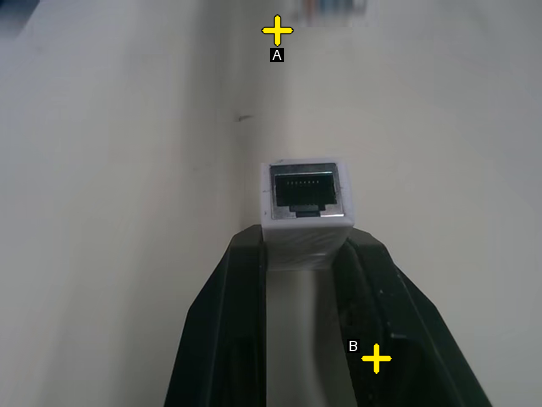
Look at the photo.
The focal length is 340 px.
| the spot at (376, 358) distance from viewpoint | 6 cm |
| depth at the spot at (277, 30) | 16 cm |
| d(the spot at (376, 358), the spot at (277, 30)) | 15 cm |
